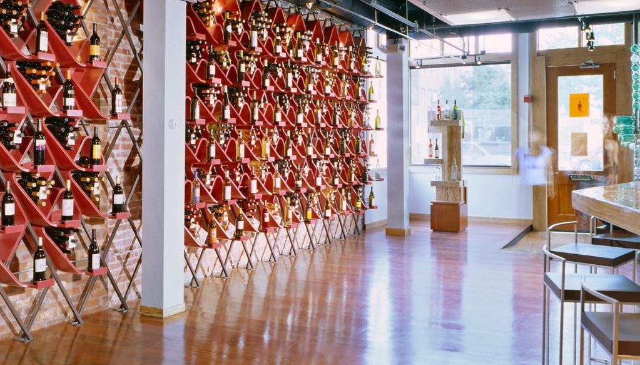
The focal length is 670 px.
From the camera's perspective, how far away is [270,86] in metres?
7.45

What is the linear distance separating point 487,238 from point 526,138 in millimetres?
2152

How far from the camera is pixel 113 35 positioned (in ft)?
17.8

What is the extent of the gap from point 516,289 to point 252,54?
3538mm

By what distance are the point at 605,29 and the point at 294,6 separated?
4938mm

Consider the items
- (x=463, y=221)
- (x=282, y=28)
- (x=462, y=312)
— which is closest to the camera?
(x=462, y=312)

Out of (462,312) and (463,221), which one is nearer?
(462,312)

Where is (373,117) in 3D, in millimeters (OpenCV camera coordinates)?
(836, -1024, 10458)

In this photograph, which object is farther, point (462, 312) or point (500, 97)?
point (500, 97)

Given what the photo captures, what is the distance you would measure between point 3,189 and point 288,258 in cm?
393

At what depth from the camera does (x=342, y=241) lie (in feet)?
30.2

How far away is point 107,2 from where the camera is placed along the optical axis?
535cm

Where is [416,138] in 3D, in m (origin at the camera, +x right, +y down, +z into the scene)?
(1.67, -0.78, 11.67)

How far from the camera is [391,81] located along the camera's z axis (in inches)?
392

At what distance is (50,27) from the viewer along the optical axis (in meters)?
4.66

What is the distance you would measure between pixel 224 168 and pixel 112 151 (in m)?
1.53

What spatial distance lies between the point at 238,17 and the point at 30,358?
3.88 meters

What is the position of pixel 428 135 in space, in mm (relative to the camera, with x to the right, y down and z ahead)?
(1876, -818, 11584)

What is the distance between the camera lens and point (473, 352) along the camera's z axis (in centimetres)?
435

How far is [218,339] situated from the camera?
15.2 ft

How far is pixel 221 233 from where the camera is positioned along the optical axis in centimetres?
656

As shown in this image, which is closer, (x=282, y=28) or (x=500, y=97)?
(x=282, y=28)

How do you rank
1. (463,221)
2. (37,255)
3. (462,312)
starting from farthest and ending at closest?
(463,221) → (462,312) → (37,255)
